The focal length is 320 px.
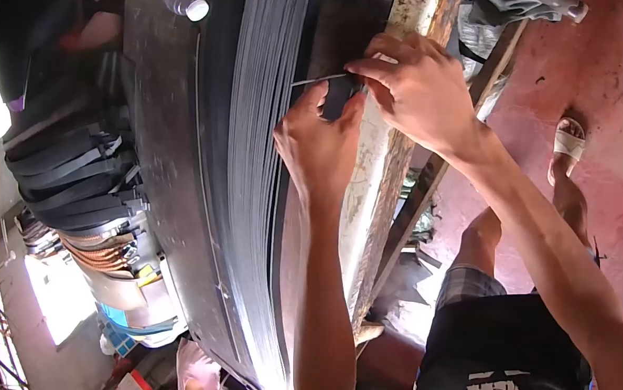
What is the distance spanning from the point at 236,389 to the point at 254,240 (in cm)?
209.5

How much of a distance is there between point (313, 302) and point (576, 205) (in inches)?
25.09

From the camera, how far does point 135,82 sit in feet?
2.242

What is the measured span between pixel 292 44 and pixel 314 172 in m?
0.164

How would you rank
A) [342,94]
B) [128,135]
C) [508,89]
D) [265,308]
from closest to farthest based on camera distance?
[342,94] < [265,308] < [128,135] < [508,89]

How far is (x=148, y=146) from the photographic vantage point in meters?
0.754

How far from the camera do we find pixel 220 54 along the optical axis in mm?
422

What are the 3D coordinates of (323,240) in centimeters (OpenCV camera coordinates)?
(1.0, 4.2, 29.5)

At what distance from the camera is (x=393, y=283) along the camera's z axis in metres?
1.495

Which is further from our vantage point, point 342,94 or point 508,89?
point 508,89

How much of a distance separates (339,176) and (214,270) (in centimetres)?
63.0

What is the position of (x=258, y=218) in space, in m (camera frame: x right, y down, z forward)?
(-0.087, 0.037, 0.524)

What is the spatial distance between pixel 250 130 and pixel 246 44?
11.9 cm

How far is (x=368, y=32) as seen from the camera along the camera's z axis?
0.306 m

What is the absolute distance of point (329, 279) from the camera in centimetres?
30.9

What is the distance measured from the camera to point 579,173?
0.820 m

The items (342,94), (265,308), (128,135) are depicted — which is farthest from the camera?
(128,135)

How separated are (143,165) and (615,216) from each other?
1549 mm

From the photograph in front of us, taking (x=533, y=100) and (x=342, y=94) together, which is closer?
(x=342, y=94)

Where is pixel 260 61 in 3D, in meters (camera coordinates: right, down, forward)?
(-0.072, -0.165, 0.378)

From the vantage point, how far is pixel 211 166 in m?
0.565

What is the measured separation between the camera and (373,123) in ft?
1.159

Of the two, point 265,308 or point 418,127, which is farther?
point 265,308
